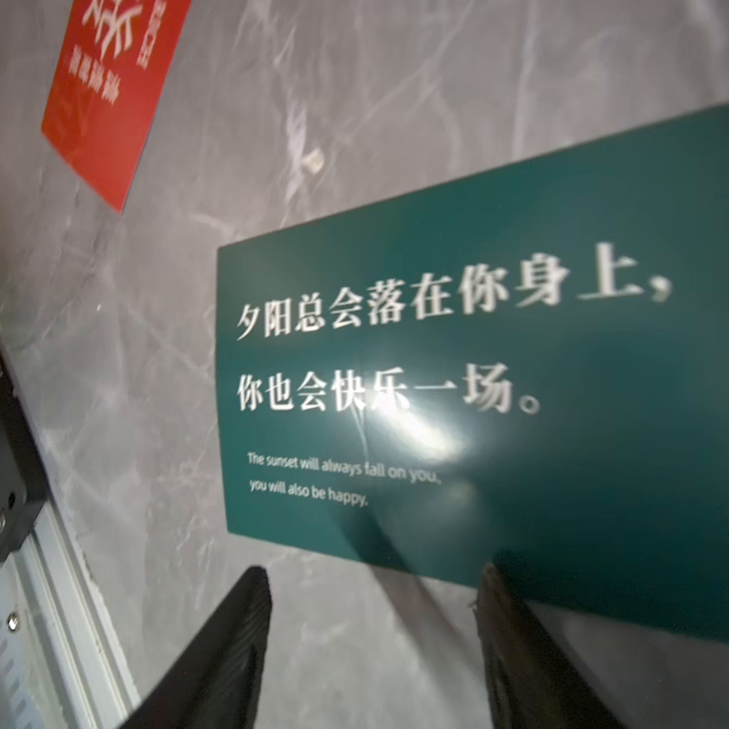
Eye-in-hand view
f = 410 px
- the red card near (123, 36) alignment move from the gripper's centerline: Left 10.7 cm / up 12.4 cm.
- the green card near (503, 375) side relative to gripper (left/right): Right.
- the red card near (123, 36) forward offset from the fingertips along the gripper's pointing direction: 14.7 cm.
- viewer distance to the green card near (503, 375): 9.6 cm.
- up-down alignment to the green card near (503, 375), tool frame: Up 4.1 cm.
